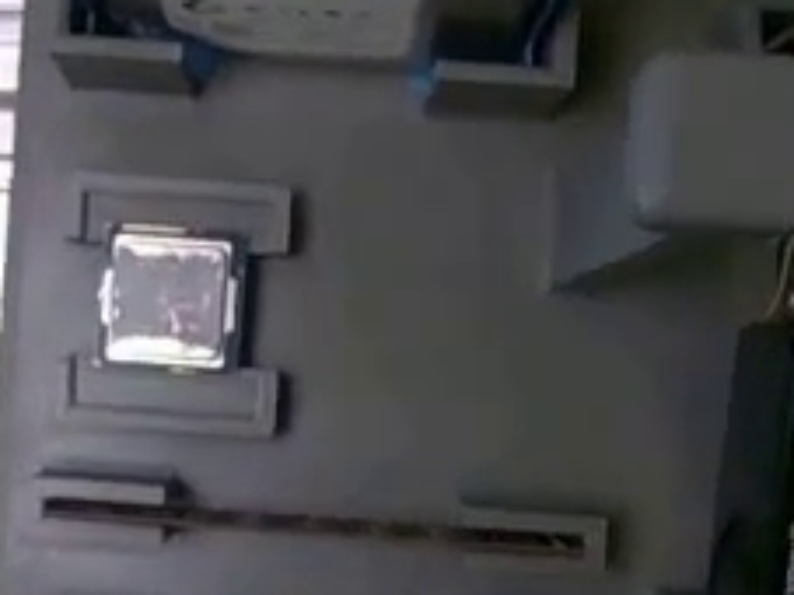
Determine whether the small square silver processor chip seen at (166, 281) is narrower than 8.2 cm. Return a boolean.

True

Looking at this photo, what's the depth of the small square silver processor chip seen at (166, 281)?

35.2 cm.

